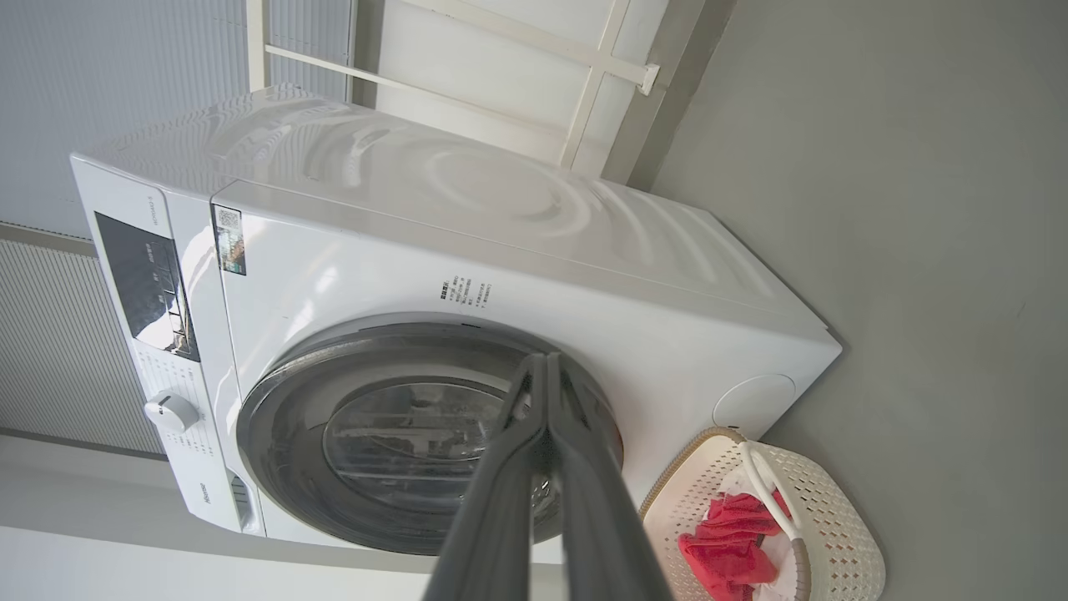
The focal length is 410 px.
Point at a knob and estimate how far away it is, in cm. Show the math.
Position in the image: (171, 413)
Opposite edges: (155, 396), (187, 428)
Span in the image = √((187 - 155)² + (428 - 396)²) = 45 px
Actual span ≈ 5.0 cm
Depth = focal length · actual span / span in the image = 410 · 5.0 / 45 = 45.6 cm
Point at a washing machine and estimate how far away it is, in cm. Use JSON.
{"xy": [584, 275], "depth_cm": 44.7}
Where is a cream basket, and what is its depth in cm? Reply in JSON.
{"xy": [843, 535], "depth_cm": 39.4}
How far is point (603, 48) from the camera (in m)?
1.087
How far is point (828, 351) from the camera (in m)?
0.490
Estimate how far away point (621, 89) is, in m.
1.183
